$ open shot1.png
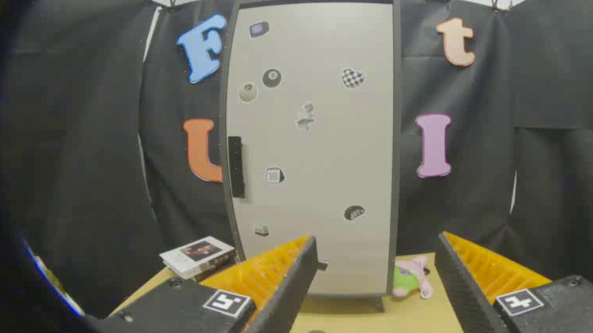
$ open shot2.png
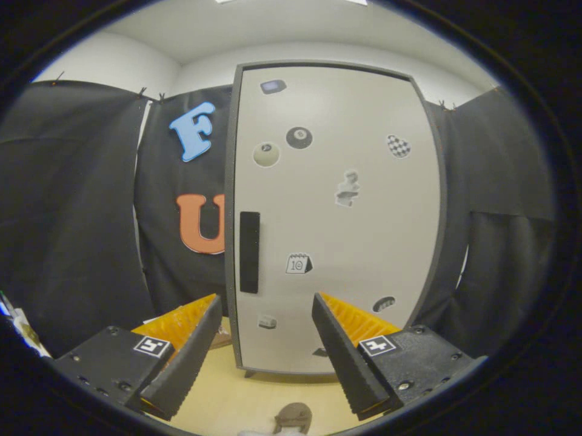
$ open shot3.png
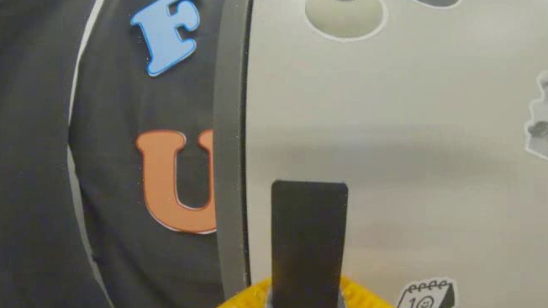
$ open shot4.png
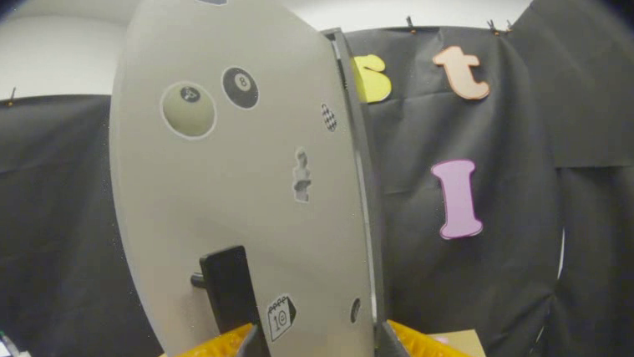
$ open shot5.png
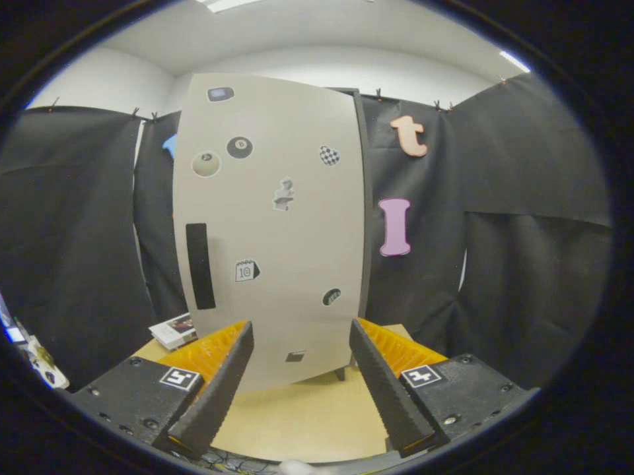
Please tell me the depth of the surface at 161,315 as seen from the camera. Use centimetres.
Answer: 96.9 centimeters.
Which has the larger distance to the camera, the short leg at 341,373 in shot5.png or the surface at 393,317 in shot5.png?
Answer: The surface at 393,317 in shot5.png.
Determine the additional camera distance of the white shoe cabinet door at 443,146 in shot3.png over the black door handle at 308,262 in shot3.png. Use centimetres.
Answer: 2.2 centimeters.
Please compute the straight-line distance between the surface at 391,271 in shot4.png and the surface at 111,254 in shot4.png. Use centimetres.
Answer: 124.3 centimeters.
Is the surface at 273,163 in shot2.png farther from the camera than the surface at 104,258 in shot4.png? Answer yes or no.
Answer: No.
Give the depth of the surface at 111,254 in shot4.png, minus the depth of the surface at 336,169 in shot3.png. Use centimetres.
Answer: 82.0 centimeters.
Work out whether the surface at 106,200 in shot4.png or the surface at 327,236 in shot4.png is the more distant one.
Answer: The surface at 106,200 in shot4.png.
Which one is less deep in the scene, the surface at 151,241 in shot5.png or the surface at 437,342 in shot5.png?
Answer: The surface at 151,241 in shot5.png.
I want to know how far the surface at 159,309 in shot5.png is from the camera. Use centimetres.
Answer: 96.3 centimeters.
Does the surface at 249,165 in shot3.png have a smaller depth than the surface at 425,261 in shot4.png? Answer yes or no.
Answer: Yes.
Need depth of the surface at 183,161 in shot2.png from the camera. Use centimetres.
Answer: 85.4 centimeters.
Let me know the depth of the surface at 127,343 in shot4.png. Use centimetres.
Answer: 84.9 centimeters.
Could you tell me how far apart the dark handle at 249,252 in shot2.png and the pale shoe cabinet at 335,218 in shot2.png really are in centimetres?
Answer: 15.5 centimeters.
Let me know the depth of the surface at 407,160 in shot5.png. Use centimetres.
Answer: 98.7 centimeters.
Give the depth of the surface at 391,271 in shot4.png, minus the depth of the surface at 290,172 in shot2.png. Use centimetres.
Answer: 61.6 centimeters.
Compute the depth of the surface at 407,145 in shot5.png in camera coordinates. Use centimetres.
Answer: 97.7 centimeters.
